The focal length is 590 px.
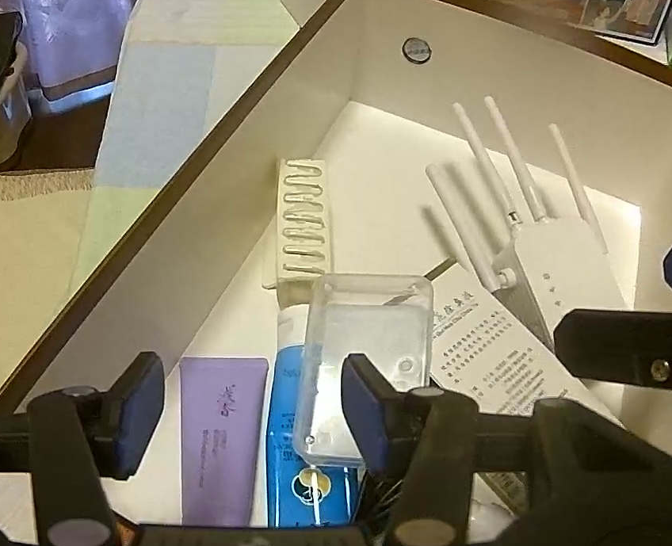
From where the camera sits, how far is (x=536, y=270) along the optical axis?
301mm

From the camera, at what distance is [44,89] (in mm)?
1466

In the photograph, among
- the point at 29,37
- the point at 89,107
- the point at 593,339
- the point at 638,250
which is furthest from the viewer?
the point at 89,107

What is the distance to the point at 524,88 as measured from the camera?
0.368 metres

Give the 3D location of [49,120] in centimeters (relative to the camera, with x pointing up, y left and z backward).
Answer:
(42.0, 79.5, -147.0)

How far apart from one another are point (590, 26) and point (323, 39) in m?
0.370

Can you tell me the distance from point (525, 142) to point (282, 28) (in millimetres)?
234

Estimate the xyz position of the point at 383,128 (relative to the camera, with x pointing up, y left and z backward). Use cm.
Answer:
(10.4, -3.6, -42.0)

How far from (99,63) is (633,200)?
58.33 inches

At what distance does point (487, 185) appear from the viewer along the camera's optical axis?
15.69 inches

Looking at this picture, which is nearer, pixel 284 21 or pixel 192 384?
pixel 192 384

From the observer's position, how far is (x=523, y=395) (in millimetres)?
270

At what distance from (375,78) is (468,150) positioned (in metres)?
0.085

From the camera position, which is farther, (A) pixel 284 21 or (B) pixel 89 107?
(B) pixel 89 107

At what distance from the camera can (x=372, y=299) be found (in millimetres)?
292

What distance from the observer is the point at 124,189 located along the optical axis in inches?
14.49

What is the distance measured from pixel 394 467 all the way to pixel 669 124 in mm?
338

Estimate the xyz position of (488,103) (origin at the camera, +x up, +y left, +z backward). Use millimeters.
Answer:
(104, -98, -354)

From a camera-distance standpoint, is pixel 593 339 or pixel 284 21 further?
pixel 284 21

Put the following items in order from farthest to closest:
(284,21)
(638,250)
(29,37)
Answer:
1. (29,37)
2. (284,21)
3. (638,250)

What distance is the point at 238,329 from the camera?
31.7cm

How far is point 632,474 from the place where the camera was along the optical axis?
7.2 cm
